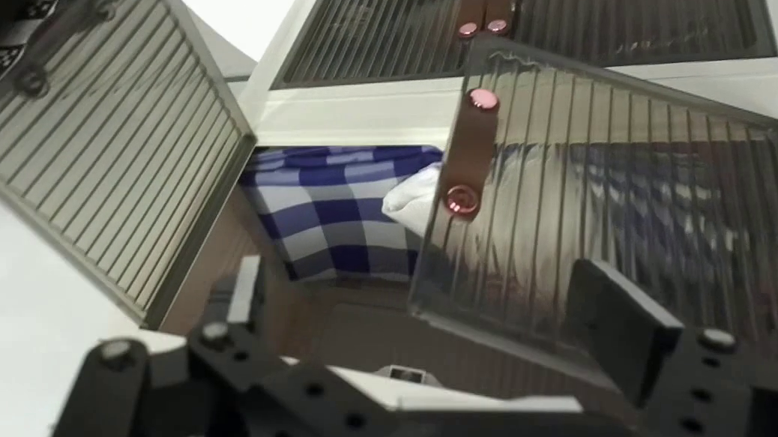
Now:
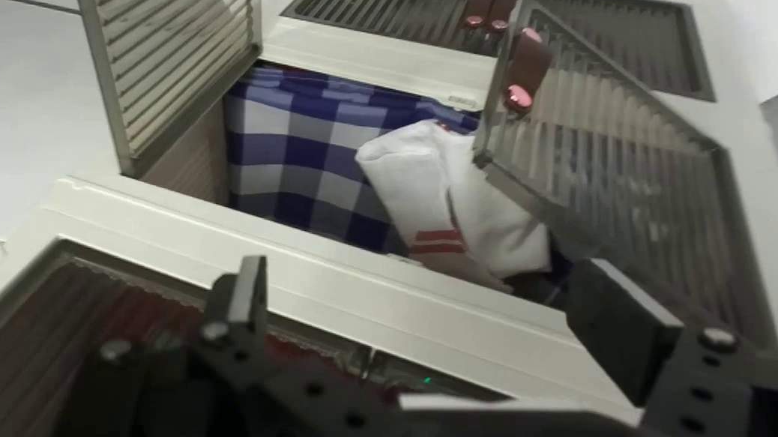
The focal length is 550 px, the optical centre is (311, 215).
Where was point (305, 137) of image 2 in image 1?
[330, 199]
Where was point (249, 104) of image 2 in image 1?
[262, 189]
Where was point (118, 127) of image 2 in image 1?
[121, 295]
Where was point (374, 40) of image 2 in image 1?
[365, 90]
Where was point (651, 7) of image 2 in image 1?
out of view
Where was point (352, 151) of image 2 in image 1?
[379, 201]
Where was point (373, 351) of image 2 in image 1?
out of view
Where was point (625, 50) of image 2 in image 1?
[653, 7]
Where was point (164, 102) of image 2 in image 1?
[165, 244]
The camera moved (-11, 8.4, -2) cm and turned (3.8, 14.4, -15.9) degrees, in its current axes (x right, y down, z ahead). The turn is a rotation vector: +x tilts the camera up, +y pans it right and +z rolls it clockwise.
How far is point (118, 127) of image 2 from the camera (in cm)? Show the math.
In image 1: (121, 295)
Lens distortion: small
With the camera's turn undone = (121, 295) rotated by (-3.8, -14.4, 15.9) degrees = (-77, 261)
Disparity in x = -77 - 118 = -195 px
Pixels from centre = -77 - 311 = -388 px
Depth = (focal length * move right - pixels from centre * move ahead) / disparity = (550 * (-11) - (-388) * (-2)) / (-195) = (-6050 - 776) / (-195) = -6826 / (-195) = 35.0 cm
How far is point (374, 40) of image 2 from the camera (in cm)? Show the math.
In image 1: (365, 90)
Lens distortion: small
With the camera's turn undone = (365, 90) rotated by (-3.8, -14.4, 15.9) degrees = (255, 128)
Disparity in x = 255 - 374 = -119 px
Pixels from centre = 255 - 311 = -56 px
Depth = (focal length * move right - pixels from centre * move ahead) / disparity = (550 * (-11) - (-56) * (-2)) / (-119) = (-6050 - 112) / (-119) = -6162 / (-119) = 51.8 cm
